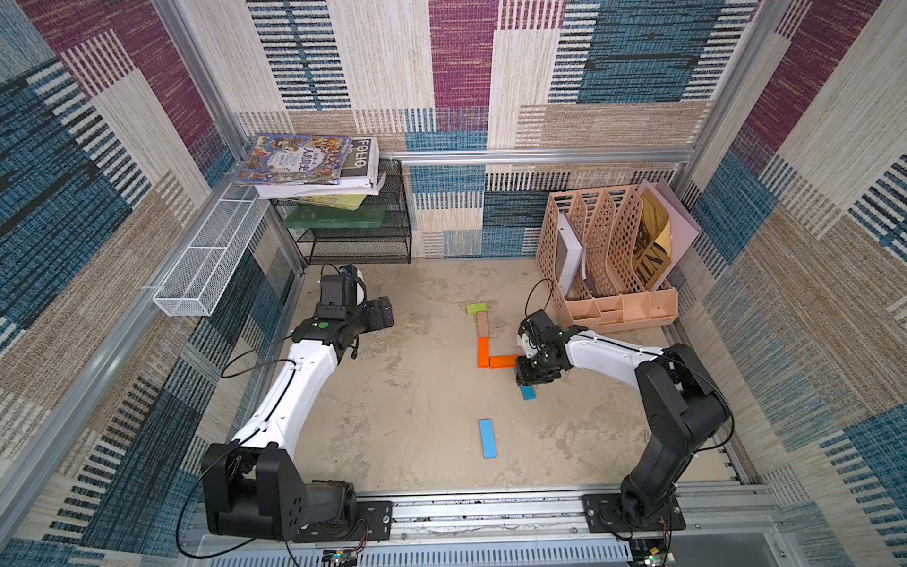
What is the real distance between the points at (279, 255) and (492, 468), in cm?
90.1
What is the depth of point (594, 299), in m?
1.001
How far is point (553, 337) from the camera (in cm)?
71.6
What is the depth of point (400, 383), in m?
0.949
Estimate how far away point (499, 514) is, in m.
0.772
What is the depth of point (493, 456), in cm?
83.9
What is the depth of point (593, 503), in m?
0.764
